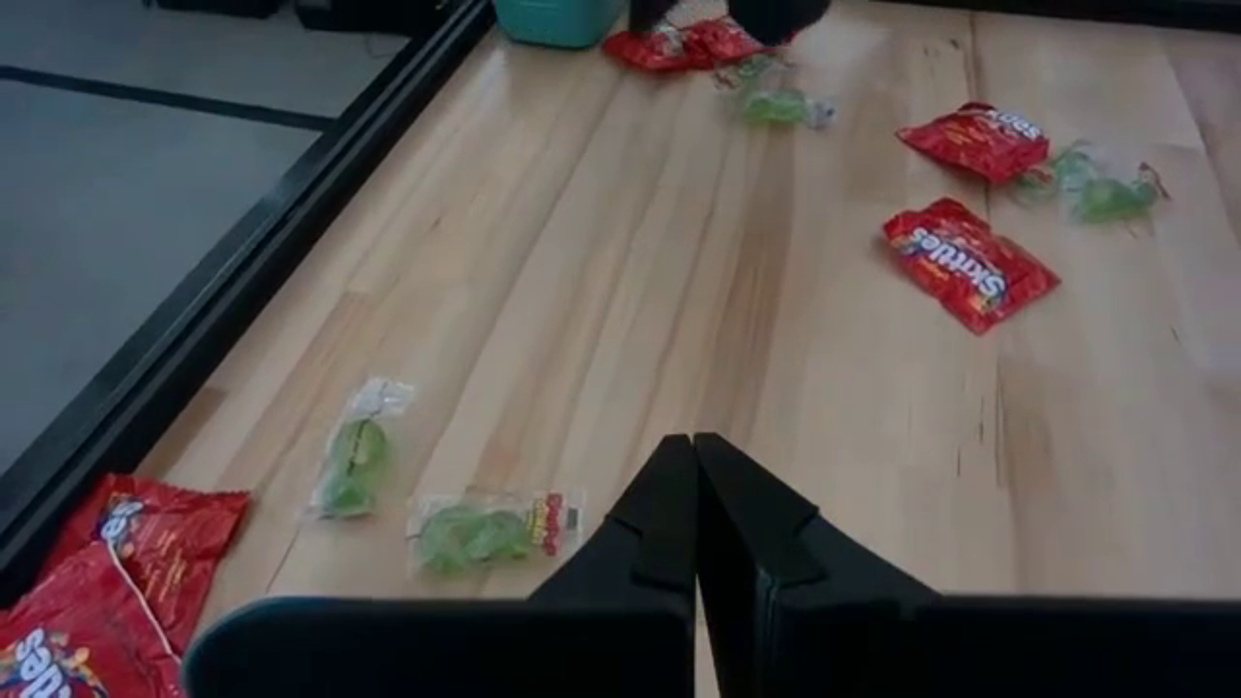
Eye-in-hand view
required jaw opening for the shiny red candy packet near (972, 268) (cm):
8.1
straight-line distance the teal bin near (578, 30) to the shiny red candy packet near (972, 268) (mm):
336
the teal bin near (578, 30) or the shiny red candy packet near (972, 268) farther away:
teal bin
